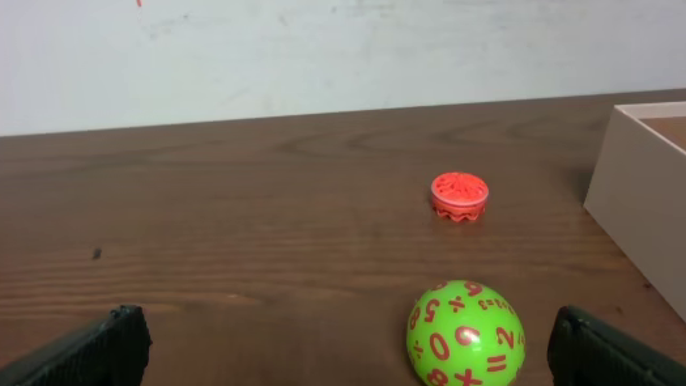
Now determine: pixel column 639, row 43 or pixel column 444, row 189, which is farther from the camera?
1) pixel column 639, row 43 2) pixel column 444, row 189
1) pixel column 639, row 43
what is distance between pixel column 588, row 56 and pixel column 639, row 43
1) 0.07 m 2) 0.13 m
1) 0.07 m
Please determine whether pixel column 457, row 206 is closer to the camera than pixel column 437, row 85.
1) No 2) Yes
2) Yes
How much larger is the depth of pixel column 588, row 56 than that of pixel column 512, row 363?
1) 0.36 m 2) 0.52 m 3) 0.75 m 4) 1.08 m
1) 0.36 m
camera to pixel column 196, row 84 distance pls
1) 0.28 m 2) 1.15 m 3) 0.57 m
3) 0.57 m
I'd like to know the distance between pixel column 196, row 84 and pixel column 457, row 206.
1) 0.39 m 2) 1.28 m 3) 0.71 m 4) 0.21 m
1) 0.39 m
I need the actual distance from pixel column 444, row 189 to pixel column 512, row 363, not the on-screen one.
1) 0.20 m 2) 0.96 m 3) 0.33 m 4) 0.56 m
1) 0.20 m
